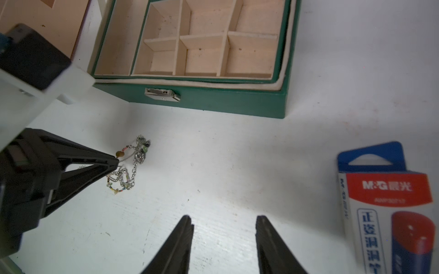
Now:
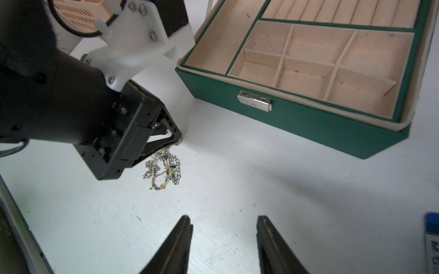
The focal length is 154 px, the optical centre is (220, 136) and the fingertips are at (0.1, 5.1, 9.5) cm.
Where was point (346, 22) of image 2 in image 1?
out of view
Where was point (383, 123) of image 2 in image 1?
[263, 87]
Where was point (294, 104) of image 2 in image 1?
[191, 88]
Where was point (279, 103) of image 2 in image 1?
[181, 91]
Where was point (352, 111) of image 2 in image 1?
[237, 81]
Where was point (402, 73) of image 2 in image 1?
[280, 25]
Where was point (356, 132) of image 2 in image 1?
[254, 99]
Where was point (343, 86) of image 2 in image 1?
[242, 52]
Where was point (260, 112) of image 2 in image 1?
[175, 102]
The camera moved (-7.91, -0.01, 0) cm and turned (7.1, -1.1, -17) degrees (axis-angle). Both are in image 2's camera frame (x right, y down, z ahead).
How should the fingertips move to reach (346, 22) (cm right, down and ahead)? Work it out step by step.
In image 1: out of view, so can't triangulate
Depth ~ 15.8 cm
Right of the camera ~ 12.9 cm
Down from the camera ~ -11.0 cm
From the fingertips = (right, down, depth) - fingertips = (12.9, -11.0, 15.8) - (0.1, 5.1, 9.5) = (12.8, -16.1, 6.3) cm
Would closing now pinch that exact spot? no
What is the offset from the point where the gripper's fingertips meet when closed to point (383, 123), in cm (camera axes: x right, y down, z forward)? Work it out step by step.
In image 1: (263, 87)
Lens distortion: small
Without the rotation = (263, 87) rotated by (-7.1, 1.1, 17) degrees = (274, 121)
Disparity in x = 274 - 383 = -109 px
Pixels from centre = 274 - 220 = 54 px
Depth = (focal length * move right - pixels from centre * move ahead) / disparity = (154 * (-7.91) - 54 * 0) / (-109) = (-1218.14 - 0) / (-109) = -1218.14 / (-109) = 11.2 cm
Right of the camera ~ 11.9 cm
Down from the camera ~ -0.8 cm
From the fingertips = (right, down, depth) - fingertips = (11.9, -0.8, 11.2) - (0.1, 5.1, 9.5) = (11.8, -5.9, 1.7) cm
Would closing now pinch that exact spot? no
